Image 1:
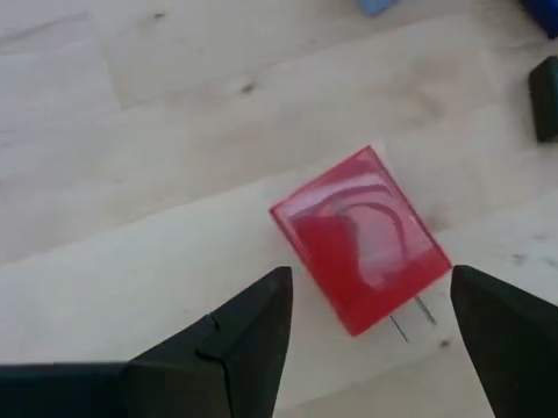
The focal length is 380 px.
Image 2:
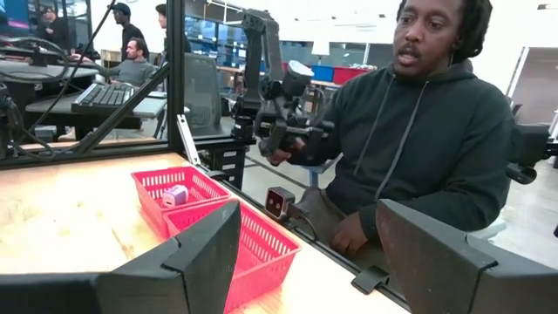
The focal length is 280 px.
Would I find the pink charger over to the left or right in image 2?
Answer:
left
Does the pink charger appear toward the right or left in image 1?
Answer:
right
